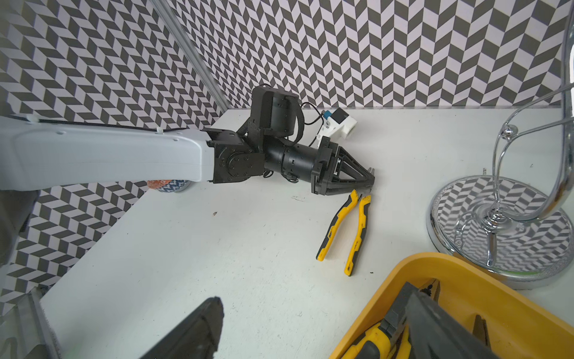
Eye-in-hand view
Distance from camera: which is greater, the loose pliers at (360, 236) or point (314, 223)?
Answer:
Point (314, 223)
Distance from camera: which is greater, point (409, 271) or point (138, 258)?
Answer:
Point (138, 258)
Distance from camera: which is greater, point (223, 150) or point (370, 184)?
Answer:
Point (370, 184)
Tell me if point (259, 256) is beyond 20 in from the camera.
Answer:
Nope
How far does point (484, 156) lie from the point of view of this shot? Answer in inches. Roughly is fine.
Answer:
13 in
